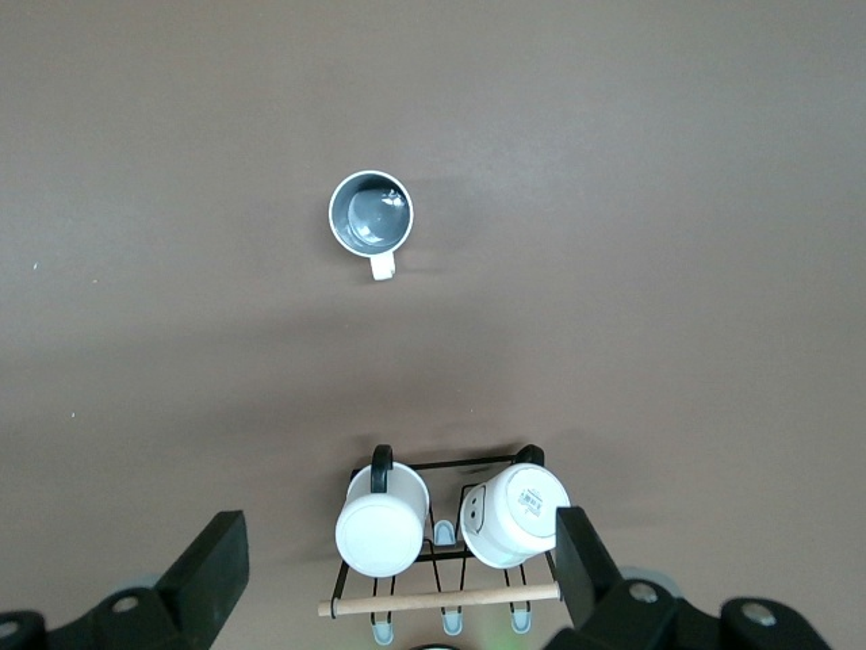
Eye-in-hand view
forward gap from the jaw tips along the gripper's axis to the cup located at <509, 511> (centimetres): 32
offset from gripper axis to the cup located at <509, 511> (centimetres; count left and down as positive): (-8, 15)
